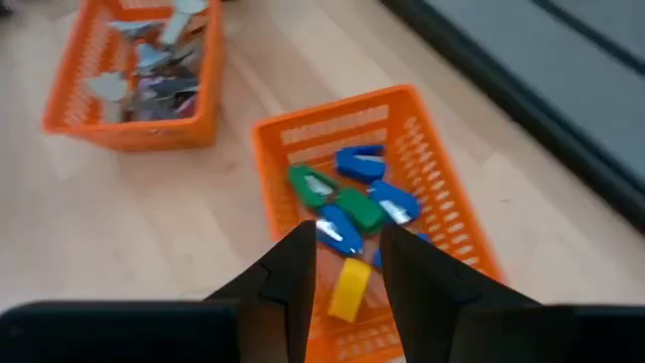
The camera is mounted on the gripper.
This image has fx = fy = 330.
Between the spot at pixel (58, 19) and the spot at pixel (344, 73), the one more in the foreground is the spot at pixel (344, 73).
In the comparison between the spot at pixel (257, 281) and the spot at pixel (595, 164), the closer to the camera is the spot at pixel (257, 281).
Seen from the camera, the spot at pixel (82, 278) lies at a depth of 236 millimeters.
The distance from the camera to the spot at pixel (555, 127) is 244 millimeters.
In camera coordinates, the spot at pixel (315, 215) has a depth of 237 millimeters.
